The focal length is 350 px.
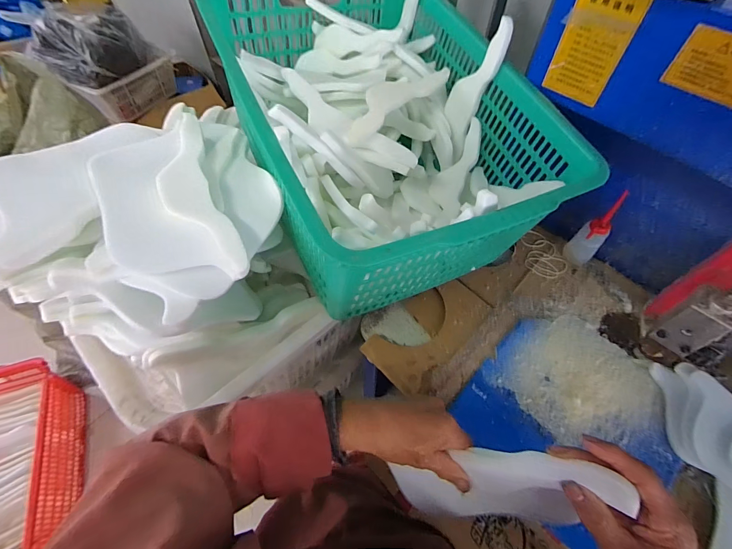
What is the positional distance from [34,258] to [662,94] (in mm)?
754

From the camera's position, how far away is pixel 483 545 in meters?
0.540

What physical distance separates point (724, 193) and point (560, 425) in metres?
0.415

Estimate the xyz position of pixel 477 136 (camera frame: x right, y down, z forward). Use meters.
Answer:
(0.192, -0.238, 0.610)

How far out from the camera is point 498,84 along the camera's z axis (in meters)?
0.558

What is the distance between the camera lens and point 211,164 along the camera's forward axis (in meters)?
0.486

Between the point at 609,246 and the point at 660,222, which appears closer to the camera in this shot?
the point at 660,222

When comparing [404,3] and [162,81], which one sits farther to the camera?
[162,81]

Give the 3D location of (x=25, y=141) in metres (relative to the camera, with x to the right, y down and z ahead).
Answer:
(-0.811, -0.318, 0.845)

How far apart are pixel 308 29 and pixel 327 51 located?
0.195 ft

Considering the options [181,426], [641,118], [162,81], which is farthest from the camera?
[162,81]

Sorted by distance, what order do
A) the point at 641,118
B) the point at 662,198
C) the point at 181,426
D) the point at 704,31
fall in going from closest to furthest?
the point at 181,426 < the point at 704,31 < the point at 641,118 < the point at 662,198

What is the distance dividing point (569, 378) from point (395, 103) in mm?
529

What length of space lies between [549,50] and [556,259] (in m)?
0.398

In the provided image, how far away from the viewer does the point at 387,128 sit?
702 mm

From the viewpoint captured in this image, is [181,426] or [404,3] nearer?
[181,426]

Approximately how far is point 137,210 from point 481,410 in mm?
569

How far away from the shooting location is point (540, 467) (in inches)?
12.65

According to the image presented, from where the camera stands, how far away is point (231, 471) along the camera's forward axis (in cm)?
31.1

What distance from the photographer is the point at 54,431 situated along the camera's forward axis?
1.034 metres

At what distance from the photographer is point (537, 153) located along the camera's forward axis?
53.2 centimetres

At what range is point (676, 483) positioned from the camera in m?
0.516

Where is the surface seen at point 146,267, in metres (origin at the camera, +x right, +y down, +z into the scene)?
(-0.257, -0.008, 0.415)
